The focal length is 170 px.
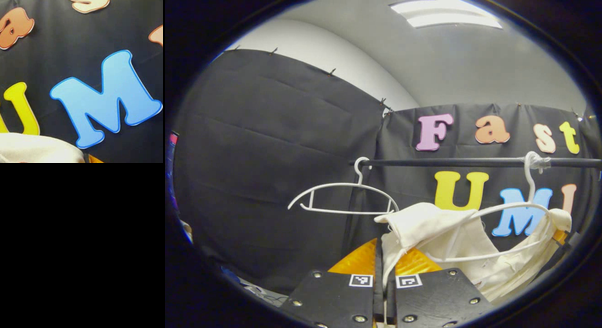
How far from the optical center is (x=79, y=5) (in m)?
0.694

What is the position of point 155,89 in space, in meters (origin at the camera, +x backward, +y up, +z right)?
(-0.557, -0.032, 0.271)

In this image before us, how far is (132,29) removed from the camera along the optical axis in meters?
0.621

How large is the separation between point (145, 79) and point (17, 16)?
69.7cm

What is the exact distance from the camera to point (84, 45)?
0.644m

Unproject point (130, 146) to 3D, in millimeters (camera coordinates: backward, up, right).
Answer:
(-533, -263, 175)

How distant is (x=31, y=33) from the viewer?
710 mm

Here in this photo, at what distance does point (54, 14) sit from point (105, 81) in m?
0.430

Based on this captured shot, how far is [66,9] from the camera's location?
70.0 centimetres

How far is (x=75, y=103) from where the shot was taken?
1.959 feet

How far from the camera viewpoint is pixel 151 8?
0.624 metres

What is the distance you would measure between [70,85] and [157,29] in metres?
0.440

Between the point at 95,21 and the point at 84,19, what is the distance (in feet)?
0.168

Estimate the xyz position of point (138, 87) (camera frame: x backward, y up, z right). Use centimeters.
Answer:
(-56.8, -2.2, 20.4)

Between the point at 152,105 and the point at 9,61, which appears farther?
the point at 9,61

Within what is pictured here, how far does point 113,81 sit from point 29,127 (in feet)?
1.257

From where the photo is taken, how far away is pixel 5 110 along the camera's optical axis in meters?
0.646

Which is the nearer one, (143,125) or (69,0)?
(143,125)

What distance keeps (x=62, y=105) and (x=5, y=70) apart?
324 millimetres

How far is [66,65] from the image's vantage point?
64.0cm

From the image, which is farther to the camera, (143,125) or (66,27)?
(66,27)
